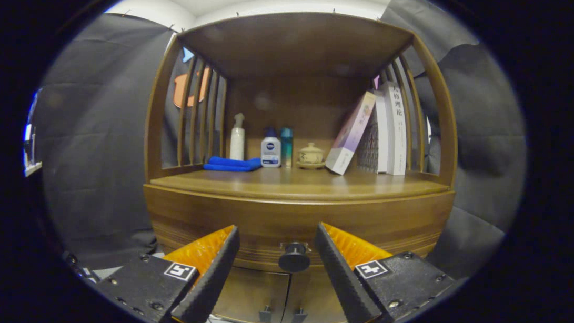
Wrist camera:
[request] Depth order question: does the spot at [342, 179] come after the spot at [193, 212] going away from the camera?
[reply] Yes
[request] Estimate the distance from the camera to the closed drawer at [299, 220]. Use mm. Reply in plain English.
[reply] Its depth is about 197 millimeters.
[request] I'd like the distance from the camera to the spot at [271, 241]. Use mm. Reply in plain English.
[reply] The spot at [271, 241] sits about 201 millimeters away.
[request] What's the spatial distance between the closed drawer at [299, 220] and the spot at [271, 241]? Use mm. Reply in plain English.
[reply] About 52 millimeters apart.
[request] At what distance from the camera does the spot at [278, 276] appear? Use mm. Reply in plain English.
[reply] It's about 198 millimeters away.
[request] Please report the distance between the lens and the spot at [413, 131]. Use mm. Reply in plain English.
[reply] I'd say 312 millimeters.
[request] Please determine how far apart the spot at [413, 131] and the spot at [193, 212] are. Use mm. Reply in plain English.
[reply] I'd say 480 millimeters.
